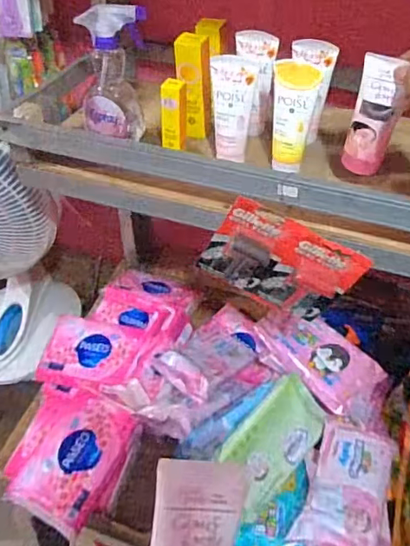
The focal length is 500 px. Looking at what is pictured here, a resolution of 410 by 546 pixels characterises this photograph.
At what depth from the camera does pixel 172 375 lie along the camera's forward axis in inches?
32.18

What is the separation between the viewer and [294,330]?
859 millimetres

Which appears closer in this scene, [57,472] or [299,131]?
[299,131]

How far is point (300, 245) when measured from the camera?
57.9cm

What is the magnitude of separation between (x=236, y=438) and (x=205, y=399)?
0.225ft

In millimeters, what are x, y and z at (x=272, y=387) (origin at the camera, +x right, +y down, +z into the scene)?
(98, 148, 787)

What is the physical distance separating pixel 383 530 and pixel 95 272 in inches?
32.26

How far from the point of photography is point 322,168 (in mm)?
646

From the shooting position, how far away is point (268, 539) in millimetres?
748

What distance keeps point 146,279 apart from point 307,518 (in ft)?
1.539

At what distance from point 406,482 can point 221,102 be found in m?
0.570

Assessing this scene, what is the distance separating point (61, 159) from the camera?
24.21 inches

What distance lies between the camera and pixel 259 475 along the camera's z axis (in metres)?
0.748

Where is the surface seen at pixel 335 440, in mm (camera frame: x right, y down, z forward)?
(179, 209, 760)

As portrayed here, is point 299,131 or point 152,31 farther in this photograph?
point 152,31

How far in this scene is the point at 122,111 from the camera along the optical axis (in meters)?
0.632

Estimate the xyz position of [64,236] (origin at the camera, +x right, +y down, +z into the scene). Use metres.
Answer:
(-0.332, -0.102, 1.208)

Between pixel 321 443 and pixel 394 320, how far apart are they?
0.883 feet

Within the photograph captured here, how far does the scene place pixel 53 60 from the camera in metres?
0.840

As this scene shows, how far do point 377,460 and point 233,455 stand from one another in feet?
0.620
